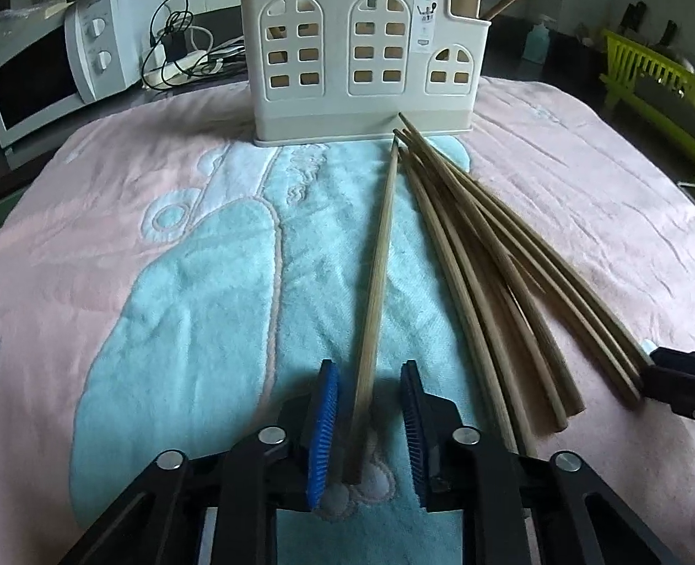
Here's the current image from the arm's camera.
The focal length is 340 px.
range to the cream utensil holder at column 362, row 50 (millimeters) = 203
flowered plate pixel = not found
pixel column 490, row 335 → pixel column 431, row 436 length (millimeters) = 70
